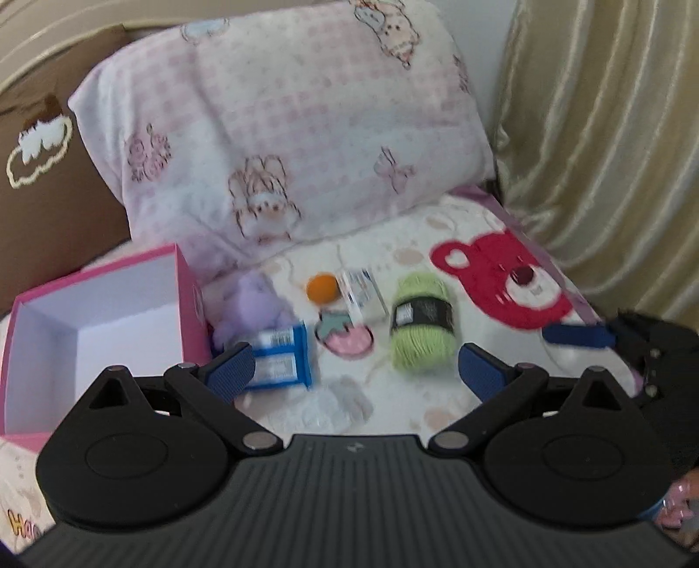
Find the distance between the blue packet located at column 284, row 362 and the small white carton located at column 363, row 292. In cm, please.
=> Roughly 13.7 centimeters.
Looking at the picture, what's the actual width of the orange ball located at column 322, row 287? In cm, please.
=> 4.4 centimeters or so.
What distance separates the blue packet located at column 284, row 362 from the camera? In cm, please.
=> 36.4 centimeters from the camera.
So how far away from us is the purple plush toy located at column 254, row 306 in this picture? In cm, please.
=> Looks like 39.6 centimeters.
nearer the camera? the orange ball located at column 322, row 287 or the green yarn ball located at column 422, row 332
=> The closer one is the green yarn ball.
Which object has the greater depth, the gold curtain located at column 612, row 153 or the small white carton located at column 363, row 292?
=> The more distant is the gold curtain.
